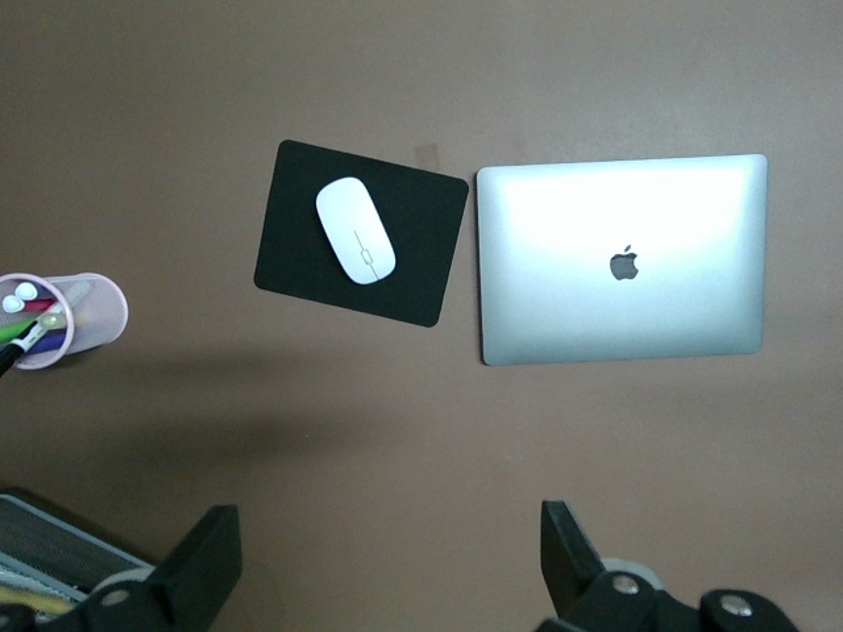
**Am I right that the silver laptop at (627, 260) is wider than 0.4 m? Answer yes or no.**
no

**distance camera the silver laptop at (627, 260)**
About 0.540 m from the camera.

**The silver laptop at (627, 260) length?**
Best guess, 0.301 m.

